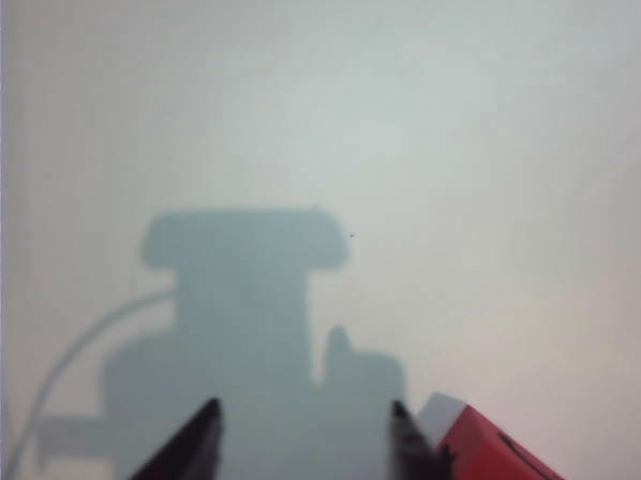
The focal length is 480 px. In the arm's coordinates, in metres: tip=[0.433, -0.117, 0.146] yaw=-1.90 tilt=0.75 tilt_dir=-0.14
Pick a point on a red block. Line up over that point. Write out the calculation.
Red block: pixel (489, 455)
Where the gripper would land: (370, 376)
Offset right in the picture: about 0.041 m
Offset up in the picture: about -0.019 m
Picture right, in the arm's axes = (cos(yaw), sin(yaw)) = (cos(-1.90), sin(-1.90)) = (-0.323, -0.946)
Picture up, in the arm's axes = (-sin(yaw), cos(yaw)) = (0.946, -0.323)
Move = offset right * picture right + offset up * picture up = 0.041 * (-0.323, -0.946) + (-0.019) * (0.946, -0.323) = (-0.031, -0.033) m
Goal = tip + move = (0.433, -0.117) + (-0.031, -0.033) = (0.402, -0.150) m
Distance to move = sqrt((-0.031)^2 + (-0.033)^2) = 0.045 m
Lined up already (within 0.02 m)? 0.045 >= 0.02, so no
